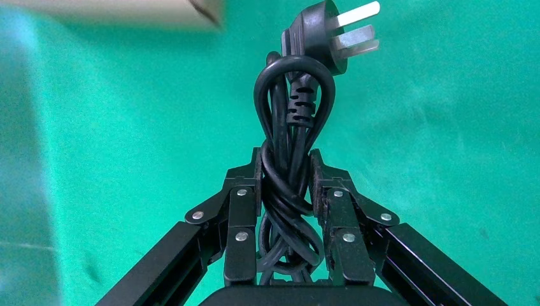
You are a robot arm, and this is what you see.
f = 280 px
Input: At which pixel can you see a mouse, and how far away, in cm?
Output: not found
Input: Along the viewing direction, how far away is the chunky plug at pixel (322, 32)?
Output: ~12.8cm
